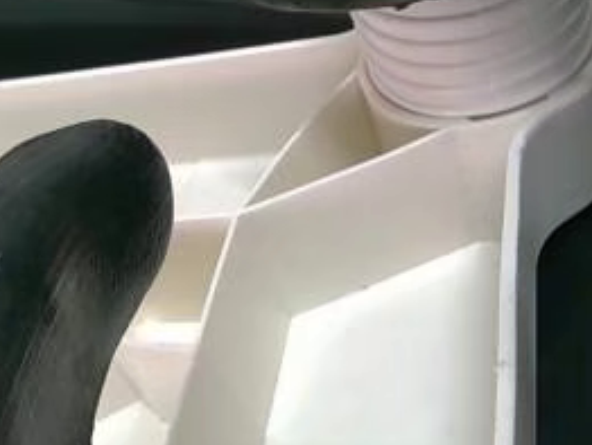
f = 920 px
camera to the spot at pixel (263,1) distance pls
About 167 mm.
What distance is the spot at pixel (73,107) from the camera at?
238 mm.
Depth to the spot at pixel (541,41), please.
About 168 mm from the camera.
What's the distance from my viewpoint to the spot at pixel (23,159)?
About 89 mm.
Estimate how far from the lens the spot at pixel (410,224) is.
I'd say 187 mm.
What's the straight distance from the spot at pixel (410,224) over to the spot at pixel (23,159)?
They're about 110 mm apart.
